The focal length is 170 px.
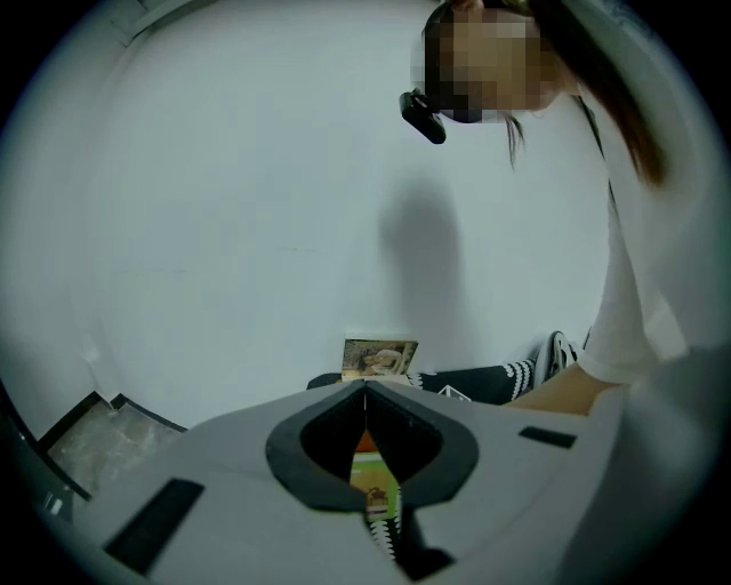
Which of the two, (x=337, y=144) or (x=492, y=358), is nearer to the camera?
(x=337, y=144)

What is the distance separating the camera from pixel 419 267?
0.446 metres

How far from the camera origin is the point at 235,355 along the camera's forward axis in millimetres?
433

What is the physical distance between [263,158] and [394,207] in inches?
14.12

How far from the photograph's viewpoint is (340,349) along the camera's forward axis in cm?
46.9

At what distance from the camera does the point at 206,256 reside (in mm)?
358

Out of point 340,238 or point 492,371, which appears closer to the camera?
point 340,238

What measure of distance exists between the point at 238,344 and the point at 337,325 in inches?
12.02

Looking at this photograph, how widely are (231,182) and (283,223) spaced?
0.629 feet

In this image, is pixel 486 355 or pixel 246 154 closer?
pixel 246 154

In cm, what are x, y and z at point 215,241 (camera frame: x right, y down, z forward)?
(-39.1, -13.5, 35.5)

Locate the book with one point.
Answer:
[375, 487]

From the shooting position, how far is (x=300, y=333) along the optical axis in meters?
0.444

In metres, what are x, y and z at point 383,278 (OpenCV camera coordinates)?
(0.046, -0.039, 0.439)

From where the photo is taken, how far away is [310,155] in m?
0.345

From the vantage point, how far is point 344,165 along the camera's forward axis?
14.28 inches

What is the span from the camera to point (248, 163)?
12.75 inches

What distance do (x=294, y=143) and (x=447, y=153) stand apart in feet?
1.360
